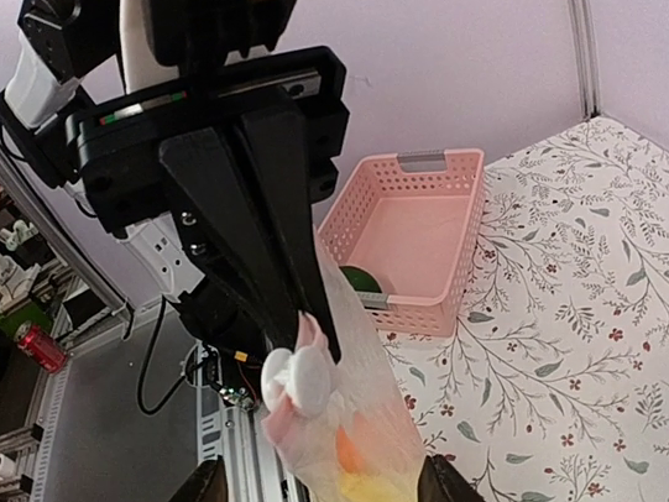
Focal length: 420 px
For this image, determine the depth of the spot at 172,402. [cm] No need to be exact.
56 cm.

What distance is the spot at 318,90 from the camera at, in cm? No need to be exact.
15 cm.

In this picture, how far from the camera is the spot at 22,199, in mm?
574 mm.

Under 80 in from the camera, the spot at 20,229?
Yes.

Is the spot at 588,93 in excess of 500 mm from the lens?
Yes.

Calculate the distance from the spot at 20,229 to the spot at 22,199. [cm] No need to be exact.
58 cm.

